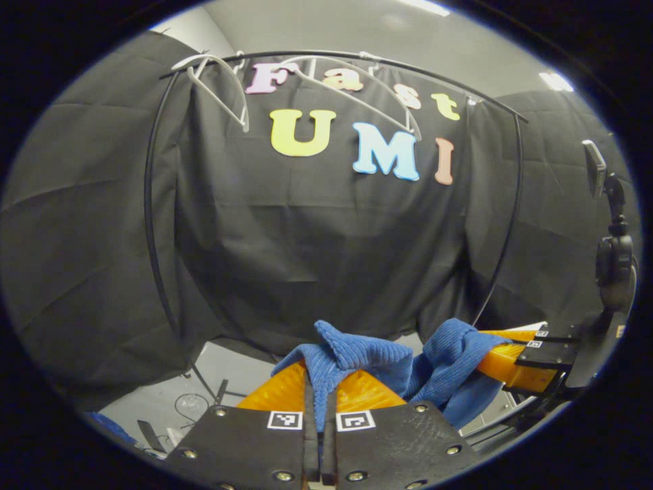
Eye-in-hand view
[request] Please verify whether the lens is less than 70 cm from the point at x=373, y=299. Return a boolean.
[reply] false
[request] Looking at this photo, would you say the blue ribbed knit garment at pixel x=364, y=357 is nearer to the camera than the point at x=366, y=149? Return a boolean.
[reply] true
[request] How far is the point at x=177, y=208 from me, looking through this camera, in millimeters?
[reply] 918 mm
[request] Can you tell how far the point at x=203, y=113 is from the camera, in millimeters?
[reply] 812 mm
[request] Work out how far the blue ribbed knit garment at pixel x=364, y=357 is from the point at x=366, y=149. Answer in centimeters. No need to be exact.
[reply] 103 cm
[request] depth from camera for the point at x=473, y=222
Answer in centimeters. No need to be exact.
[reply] 100 cm
